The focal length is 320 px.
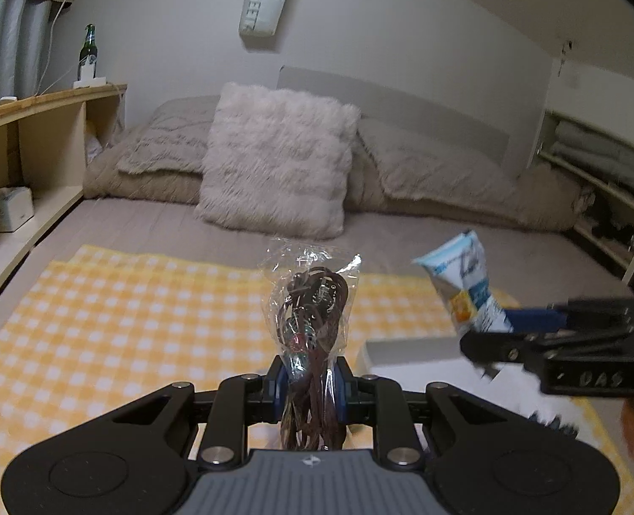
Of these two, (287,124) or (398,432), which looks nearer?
(398,432)

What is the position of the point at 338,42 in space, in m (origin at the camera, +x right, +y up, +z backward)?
(0.084, 0.813, -0.981)

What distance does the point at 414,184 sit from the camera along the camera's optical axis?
0.937 metres

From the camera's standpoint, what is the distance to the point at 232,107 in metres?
0.685

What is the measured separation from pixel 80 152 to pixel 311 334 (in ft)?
2.938

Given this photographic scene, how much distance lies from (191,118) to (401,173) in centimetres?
63.8

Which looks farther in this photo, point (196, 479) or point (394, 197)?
point (394, 197)

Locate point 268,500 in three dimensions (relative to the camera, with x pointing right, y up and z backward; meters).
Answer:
(-0.009, -0.043, -0.043)

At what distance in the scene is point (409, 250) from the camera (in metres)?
0.783

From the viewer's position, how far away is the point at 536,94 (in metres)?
1.221

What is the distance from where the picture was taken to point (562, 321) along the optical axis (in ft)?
0.515

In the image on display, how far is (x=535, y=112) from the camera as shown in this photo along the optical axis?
4.198 feet

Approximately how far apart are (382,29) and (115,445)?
53.08 inches

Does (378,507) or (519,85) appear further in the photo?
(519,85)

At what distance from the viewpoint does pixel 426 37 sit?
3.319 ft

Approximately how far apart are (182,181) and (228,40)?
1.944 ft

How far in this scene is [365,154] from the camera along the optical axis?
3.276ft
